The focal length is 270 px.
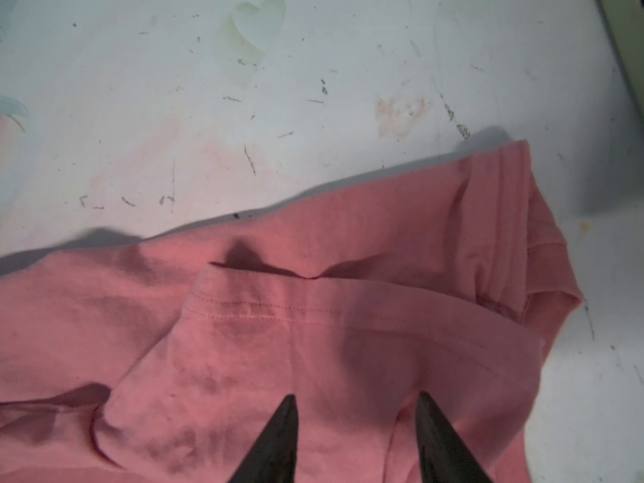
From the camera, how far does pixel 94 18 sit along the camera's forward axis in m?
0.199

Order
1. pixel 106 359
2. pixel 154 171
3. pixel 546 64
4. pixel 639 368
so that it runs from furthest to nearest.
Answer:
pixel 154 171
pixel 106 359
pixel 546 64
pixel 639 368

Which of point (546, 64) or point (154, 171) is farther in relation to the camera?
point (154, 171)

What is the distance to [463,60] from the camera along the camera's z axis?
144 mm

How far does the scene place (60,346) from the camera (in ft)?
0.527

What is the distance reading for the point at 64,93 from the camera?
197mm

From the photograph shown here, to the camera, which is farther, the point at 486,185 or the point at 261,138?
the point at 261,138

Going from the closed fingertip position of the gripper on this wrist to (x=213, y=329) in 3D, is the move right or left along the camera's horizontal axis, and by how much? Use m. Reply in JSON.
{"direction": "left", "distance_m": 0.060}

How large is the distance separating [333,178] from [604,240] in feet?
0.463

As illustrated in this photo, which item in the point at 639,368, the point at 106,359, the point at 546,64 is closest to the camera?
the point at 639,368

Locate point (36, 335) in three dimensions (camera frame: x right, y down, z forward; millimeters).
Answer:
(-152, 47, 162)

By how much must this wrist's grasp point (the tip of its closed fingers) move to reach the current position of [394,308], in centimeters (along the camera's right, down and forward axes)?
(2.3, -2.6, 2.4)

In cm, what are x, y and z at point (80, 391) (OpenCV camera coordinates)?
(-13.0, 7.7, 16.1)

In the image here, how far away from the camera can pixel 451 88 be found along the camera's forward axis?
0.473 ft

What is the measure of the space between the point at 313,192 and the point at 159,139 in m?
0.102

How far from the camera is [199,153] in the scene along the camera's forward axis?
172 mm

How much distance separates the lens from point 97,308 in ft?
0.517

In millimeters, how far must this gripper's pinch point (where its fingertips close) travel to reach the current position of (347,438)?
36

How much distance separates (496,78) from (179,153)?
7.29 inches

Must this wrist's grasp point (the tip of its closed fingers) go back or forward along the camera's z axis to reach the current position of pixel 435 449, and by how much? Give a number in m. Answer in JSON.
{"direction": "back", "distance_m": 0.027}

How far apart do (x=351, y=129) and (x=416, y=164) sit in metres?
0.041

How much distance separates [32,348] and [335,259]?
0.171m

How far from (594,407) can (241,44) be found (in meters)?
0.264

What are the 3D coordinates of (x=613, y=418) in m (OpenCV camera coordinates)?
(0.139, 0.079, 0.111)

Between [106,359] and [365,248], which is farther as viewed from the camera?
[106,359]

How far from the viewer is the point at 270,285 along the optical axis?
0.133 metres

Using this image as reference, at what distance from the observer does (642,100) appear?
0.119 meters
